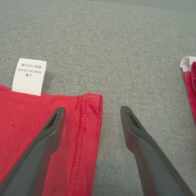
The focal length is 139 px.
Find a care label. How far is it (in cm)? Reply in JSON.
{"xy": [29, 76], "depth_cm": 12.5}
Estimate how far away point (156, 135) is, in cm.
11.9
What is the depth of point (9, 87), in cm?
13.6
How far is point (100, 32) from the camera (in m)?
0.177
